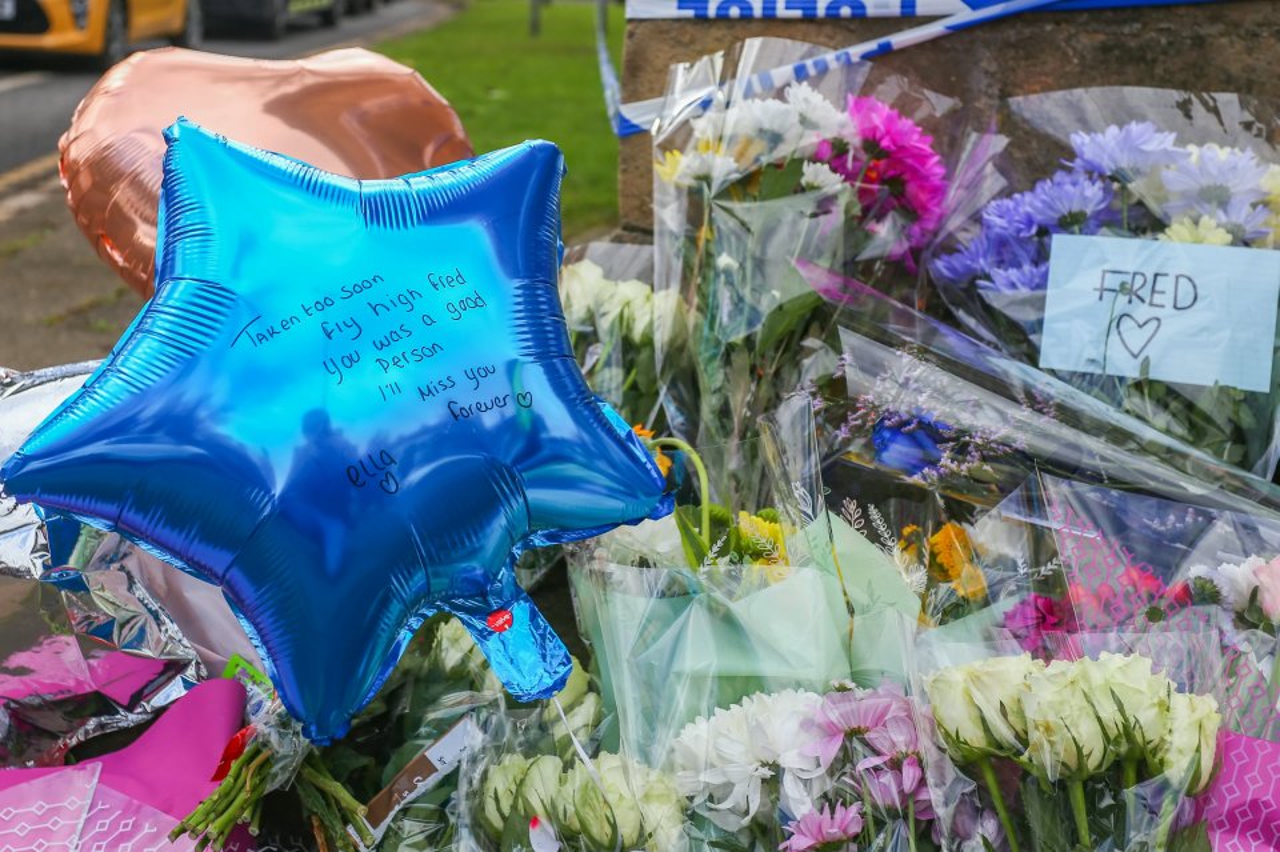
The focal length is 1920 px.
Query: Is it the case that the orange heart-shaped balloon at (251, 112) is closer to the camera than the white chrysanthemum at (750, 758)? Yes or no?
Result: No
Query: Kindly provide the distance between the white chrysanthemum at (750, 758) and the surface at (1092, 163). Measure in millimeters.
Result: They're about 756 mm apart.
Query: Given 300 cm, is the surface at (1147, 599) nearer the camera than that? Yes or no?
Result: Yes
